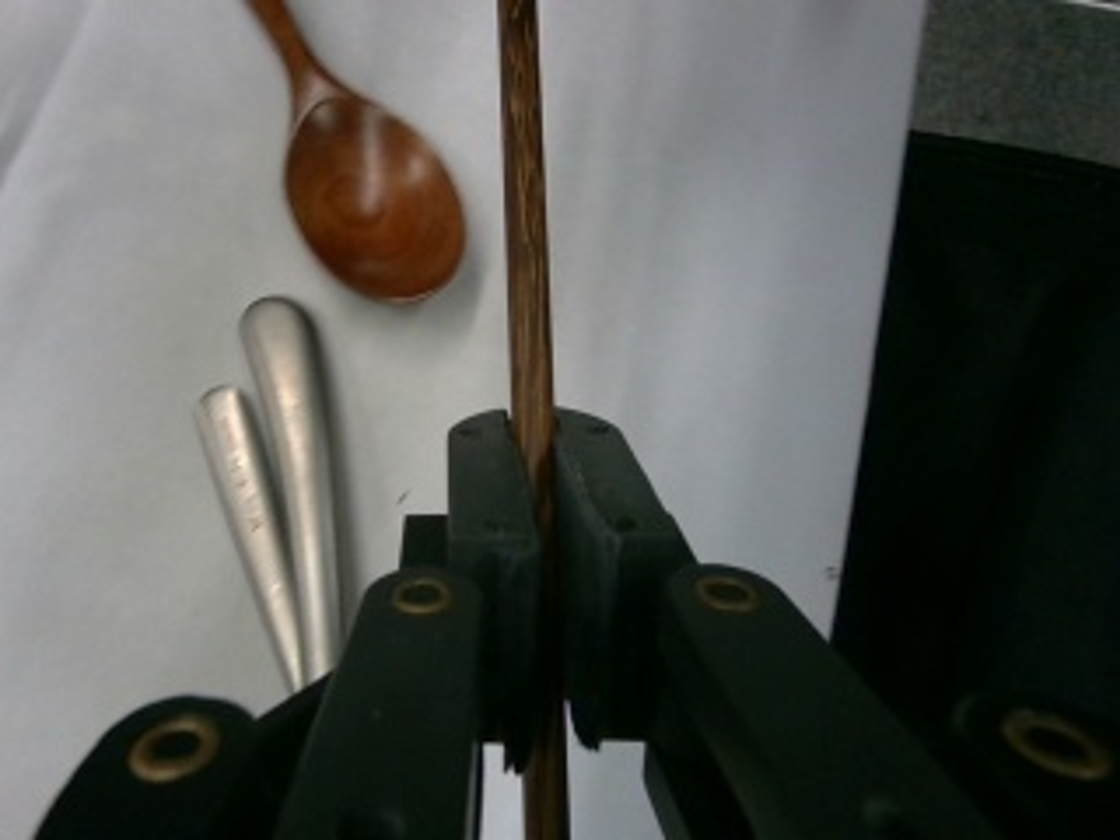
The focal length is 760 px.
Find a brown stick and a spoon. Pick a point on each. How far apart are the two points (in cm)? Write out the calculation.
Brown stick: at (530, 320), depth ≈ 11.0 cm
Spoon: at (376, 201), depth ≈ 18.7 cm
Offset in the image plane ≈ 5.0 cm
Depth offset = 18.7 - 11.0 = 7.7 cm
Distance = √(offset in the image plane² + depth offset²) = √(5.0² + 7.7²) = 9.2 cm
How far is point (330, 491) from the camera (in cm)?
18.2
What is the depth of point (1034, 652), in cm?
19.8
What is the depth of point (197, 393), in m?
0.193
